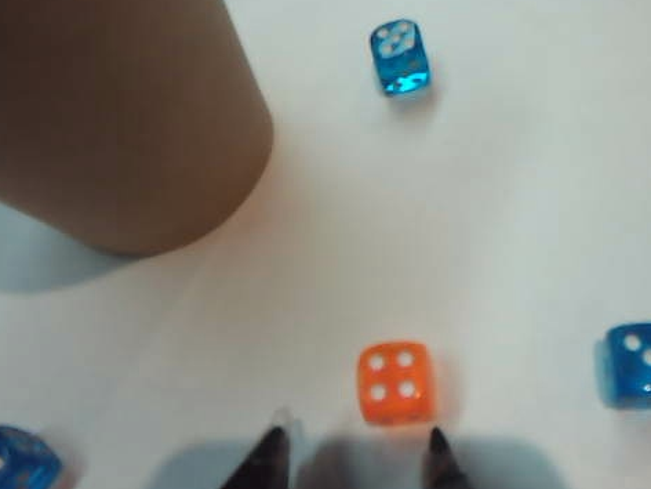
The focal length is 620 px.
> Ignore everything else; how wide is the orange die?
About 1.2 cm
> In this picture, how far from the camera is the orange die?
About 10.2 cm
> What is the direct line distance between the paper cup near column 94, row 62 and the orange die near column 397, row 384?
About 6.6 cm
